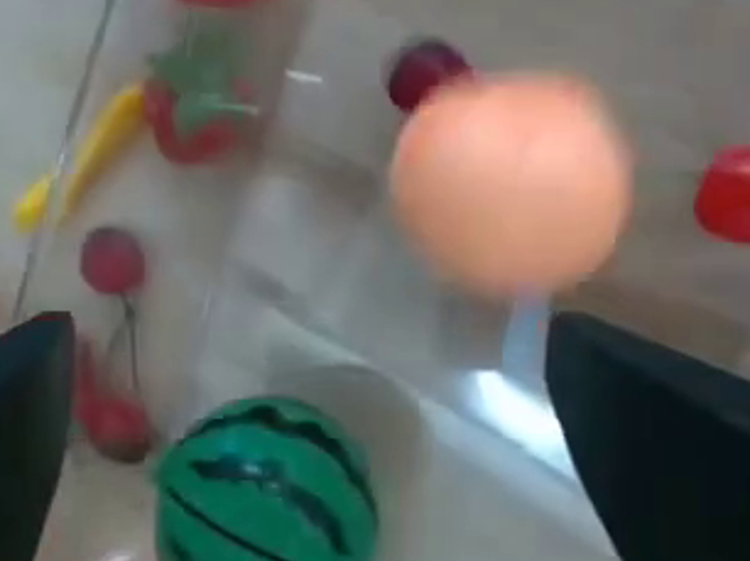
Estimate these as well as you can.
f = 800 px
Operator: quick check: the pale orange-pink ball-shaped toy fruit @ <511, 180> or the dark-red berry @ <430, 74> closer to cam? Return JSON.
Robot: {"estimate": "pale orange-pink ball-shaped toy fruit"}
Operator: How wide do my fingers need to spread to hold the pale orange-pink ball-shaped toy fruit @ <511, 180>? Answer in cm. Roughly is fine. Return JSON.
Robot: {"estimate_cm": 6}
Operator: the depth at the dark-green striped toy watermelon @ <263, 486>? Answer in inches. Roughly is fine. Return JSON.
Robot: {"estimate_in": 7}
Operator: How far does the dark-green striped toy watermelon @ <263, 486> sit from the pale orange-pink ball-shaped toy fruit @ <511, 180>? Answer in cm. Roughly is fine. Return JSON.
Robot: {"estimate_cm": 9}
